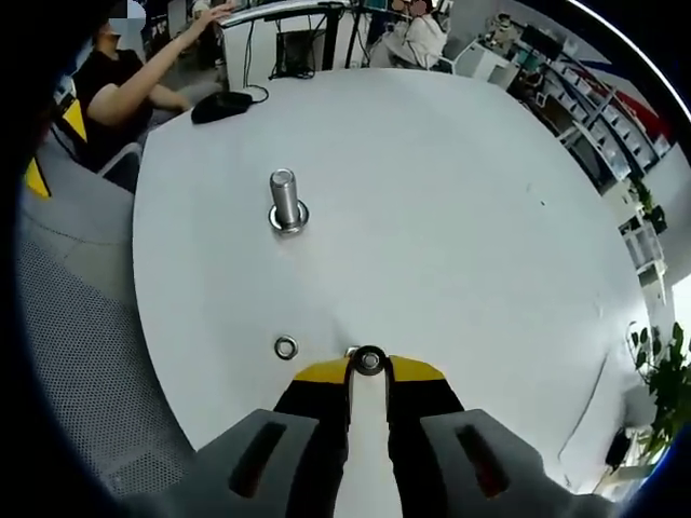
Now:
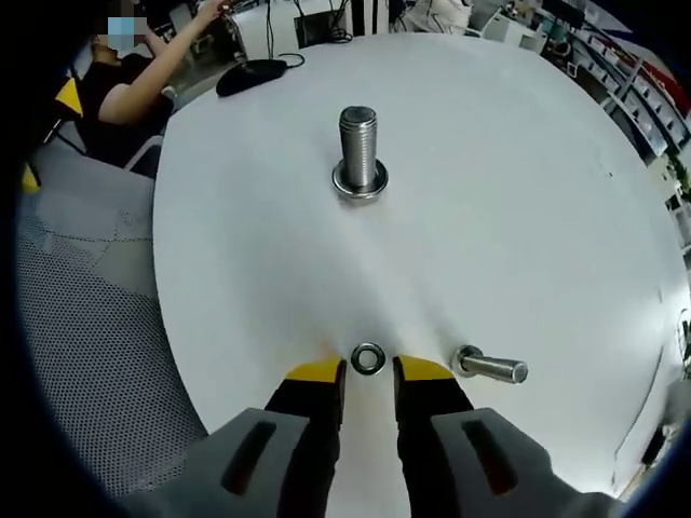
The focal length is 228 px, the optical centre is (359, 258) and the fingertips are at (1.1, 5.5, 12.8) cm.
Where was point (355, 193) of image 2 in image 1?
[284, 228]
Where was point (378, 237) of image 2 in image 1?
[298, 262]
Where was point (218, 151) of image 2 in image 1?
[188, 179]
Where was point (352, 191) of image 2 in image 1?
[282, 227]
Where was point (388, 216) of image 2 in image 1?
[309, 246]
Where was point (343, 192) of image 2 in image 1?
[275, 227]
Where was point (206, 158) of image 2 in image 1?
[178, 183]
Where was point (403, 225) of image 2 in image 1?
[318, 252]
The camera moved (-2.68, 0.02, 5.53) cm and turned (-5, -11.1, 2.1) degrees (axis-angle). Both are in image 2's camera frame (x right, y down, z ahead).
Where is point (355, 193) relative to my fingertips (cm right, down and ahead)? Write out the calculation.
Match in image 1: (284, 228)
Lens distortion: too large to triangulate
Estimated depth: about 13.9 cm
Right of the camera = (x - centre x) * depth / focal length = (355 - 359) * 13.9 / 228 = -0.2 cm
Down from the camera = (y - centre y) * depth / focal length = (193 - 258) * 13.9 / 228 = -4.0 cm
From the fingertips = (right, down, depth) - fingertips = (-0.2, -4.0, 13.9) - (1.1, 5.5, 12.8) = (-1.3, -9.5, 1.1) cm
Between the fingers? no
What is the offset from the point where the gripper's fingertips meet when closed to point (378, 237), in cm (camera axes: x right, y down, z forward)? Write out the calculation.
Match in image 1: (298, 262)
Lens distortion: small
Without the rotation = (298, 262) rotated by (5, 11.1, -2.1) degrees = (343, 244)
Parallax in x = 343 - 378 = -35 px
Pixels from centre = 343 - 359 = -16 px
Depth = (focal length * move right - pixels from centre * move ahead) / parallax = (228 * (-2.68) - (-16) * 5.53) / (-35) = (-611.04 - (-88.48)) / (-35) = -522.56 / (-35) = 14.9 cm
Right of the camera = (x - centre x) * depth / focal length = (378 - 359) * 14.9 / 228 = 1.2 cm
Down from the camera = (y - centre y) * depth / focal length = (237 - 258) * 14.9 / 228 = -1.4 cm
From the fingertips = (right, down, depth) - fingertips = (1.2, -1.4, 14.9) - (1.1, 5.5, 12.8) = (0.1, -6.9, 2.1) cm
Between the fingers? no
